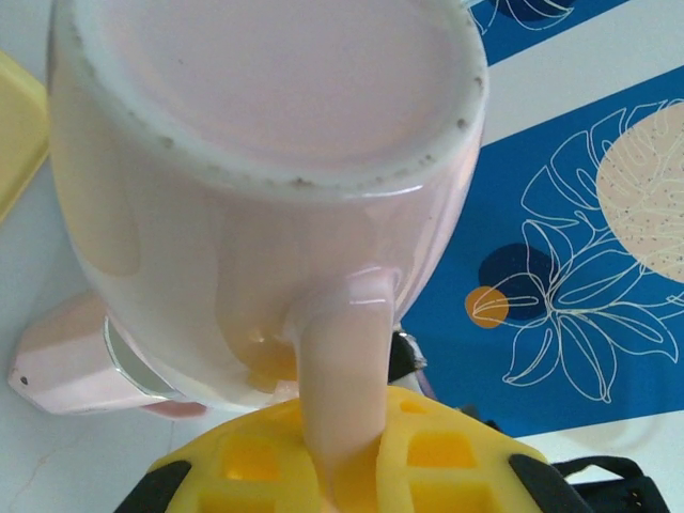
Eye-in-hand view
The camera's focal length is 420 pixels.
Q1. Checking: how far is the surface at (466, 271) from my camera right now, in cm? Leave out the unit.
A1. 63

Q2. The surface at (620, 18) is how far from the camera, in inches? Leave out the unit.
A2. 22

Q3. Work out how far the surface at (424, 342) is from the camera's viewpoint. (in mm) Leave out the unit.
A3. 649

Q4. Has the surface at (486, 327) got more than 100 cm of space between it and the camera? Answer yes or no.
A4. no

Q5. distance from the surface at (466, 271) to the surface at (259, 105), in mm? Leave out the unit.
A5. 603

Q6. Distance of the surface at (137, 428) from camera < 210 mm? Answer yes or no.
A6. no

